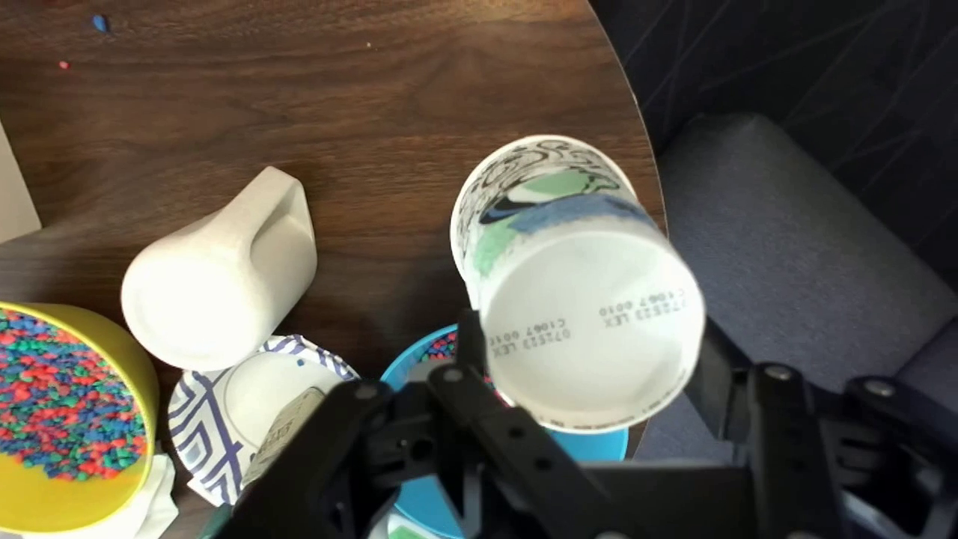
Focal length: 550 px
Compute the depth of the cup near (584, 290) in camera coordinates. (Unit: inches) About 6.0 inches
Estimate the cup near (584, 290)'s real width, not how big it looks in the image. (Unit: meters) About 0.055 meters
